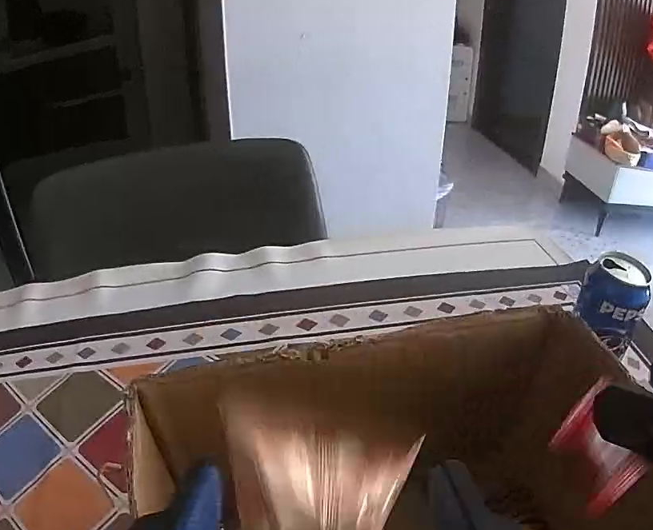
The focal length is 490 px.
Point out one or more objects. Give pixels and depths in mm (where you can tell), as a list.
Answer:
- pale orange snack bag (323,523)
- blue Pepsi can (614,299): 357 mm
- open cardboard box (490,362): 259 mm

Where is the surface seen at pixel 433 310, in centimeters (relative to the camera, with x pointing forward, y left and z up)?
(49.1, -10.8, -4.5)

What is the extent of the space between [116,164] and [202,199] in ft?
0.392

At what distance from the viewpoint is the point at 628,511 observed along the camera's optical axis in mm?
200

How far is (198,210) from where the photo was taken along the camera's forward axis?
58.6 centimetres

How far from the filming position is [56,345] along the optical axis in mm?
445

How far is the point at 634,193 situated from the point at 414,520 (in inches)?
90.68

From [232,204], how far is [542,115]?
8.714 feet

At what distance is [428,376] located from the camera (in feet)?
0.819

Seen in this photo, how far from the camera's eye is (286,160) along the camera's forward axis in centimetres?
59.9

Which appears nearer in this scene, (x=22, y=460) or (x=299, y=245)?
(x=22, y=460)

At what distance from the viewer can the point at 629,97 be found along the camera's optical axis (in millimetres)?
2154

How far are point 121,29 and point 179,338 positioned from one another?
1.208 metres

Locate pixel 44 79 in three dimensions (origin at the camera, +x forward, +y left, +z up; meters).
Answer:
(2.638, 1.775, 1.267)

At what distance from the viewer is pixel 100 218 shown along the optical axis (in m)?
0.560

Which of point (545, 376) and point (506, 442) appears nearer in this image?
point (545, 376)

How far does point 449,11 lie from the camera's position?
117.1 centimetres

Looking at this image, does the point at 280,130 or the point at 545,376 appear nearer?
the point at 545,376
